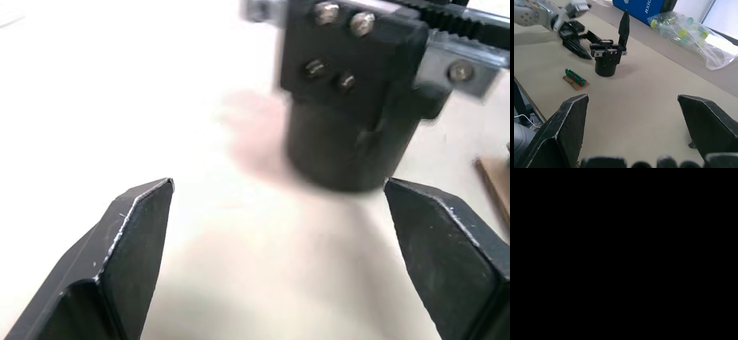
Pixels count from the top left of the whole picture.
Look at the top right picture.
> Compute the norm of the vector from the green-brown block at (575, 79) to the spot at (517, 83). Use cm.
9.8 centimetres
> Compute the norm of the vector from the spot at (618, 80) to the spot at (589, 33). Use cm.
17.3 centimetres
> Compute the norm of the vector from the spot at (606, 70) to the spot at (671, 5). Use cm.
54.0 centimetres
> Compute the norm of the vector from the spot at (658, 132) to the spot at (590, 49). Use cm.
19.7 centimetres
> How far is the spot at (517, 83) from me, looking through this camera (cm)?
24.1 centimetres
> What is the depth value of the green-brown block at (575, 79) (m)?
0.267 metres
